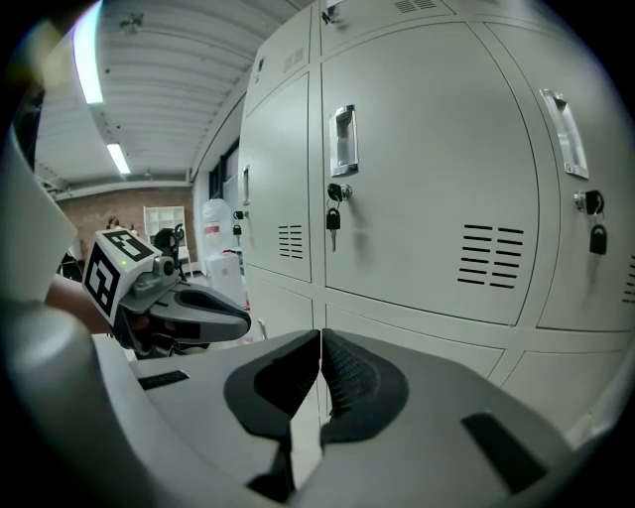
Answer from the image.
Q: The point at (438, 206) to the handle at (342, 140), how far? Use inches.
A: 6.2 inches.
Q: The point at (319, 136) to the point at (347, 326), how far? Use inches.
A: 12.4 inches.
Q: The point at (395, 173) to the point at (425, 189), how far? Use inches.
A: 1.6 inches.
